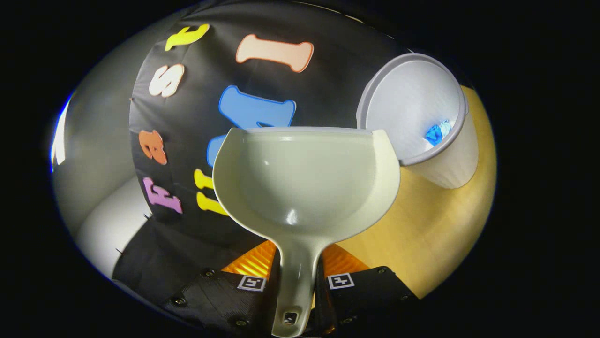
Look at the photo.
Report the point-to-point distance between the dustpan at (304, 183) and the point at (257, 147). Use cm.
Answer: 8.5 cm
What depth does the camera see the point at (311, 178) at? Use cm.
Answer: 17.0 cm
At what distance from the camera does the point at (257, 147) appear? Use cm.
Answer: 18.3 cm
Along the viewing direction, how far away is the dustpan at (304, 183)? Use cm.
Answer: 17.0 cm
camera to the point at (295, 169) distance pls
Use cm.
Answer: 17.3 cm
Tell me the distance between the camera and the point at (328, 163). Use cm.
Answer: 17.0 cm
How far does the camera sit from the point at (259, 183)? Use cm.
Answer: 17.5 cm
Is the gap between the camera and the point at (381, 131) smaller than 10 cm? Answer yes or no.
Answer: no
